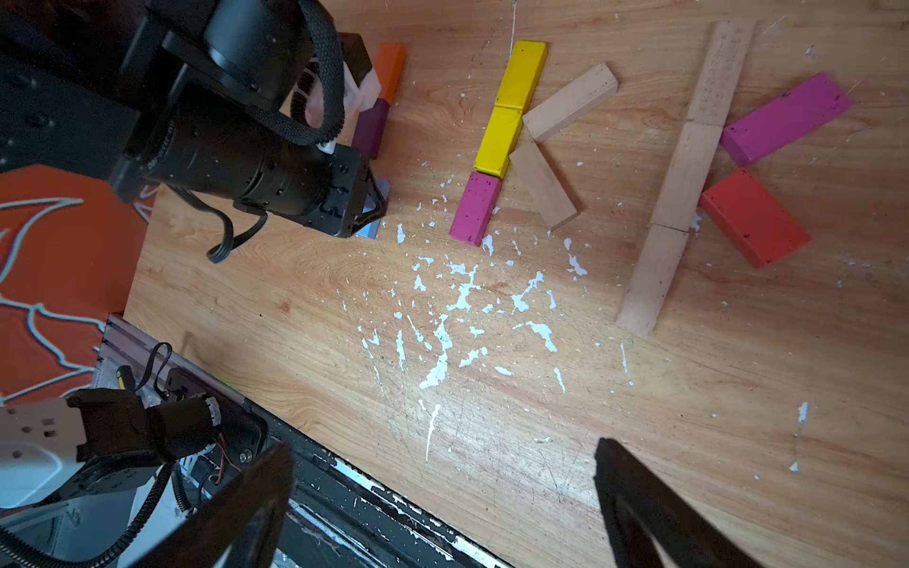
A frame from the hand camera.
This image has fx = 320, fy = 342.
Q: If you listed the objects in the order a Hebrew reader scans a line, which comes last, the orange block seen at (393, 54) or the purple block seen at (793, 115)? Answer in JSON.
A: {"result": "the orange block"}
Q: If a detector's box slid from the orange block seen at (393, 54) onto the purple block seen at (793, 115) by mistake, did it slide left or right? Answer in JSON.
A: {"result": "right"}
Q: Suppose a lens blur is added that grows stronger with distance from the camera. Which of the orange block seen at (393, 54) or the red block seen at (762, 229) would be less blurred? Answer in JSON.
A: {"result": "the red block"}
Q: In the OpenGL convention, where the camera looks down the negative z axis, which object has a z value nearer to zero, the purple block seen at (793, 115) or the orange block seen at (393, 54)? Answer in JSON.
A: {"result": "the purple block"}
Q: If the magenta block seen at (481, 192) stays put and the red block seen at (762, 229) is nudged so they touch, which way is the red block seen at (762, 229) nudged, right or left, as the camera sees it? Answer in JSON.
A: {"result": "left"}
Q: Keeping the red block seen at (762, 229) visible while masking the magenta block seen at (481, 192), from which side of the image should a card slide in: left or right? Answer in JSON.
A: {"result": "left"}
